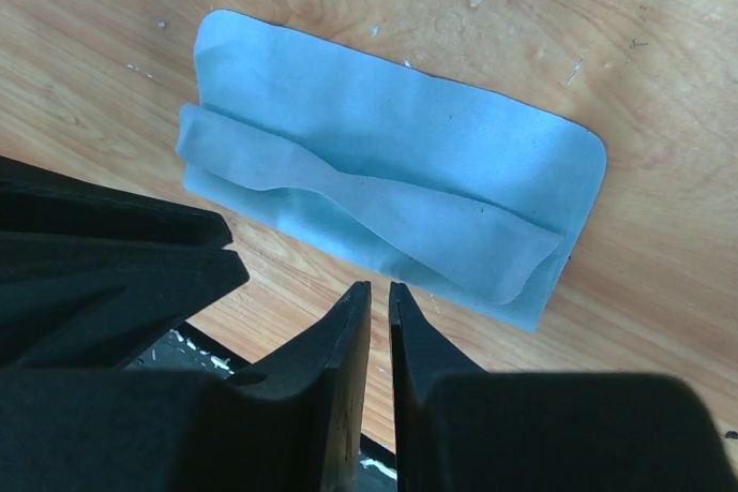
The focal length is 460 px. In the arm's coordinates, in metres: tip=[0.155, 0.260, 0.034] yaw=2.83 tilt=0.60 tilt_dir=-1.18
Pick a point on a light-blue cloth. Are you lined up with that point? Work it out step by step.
Light-blue cloth: pixel (393, 164)
Going straight down, the gripper lands at: (391, 279)
Offset right in the image: about -0.002 m
Offset up in the image: about 0.038 m
Image right, in the arm's axes = (cos(yaw), sin(yaw)) = (cos(2.83), sin(2.83)) = (-0.952, 0.307)
Image up, in the arm's axes = (-sin(yaw), cos(yaw)) = (-0.307, -0.952)
Move = offset right * image right + offset up * image up = -0.002 * (-0.952, 0.307) + 0.038 * (-0.307, -0.952) = (-0.010, -0.037) m
New position = tip + move = (0.155, 0.260) + (-0.010, -0.037) = (0.145, 0.223) m
Length of the move = sqrt((-0.010)^2 + (-0.037)^2) = 0.038 m
Lined up (within 0.02 m)? 0.038 >= 0.02, so no
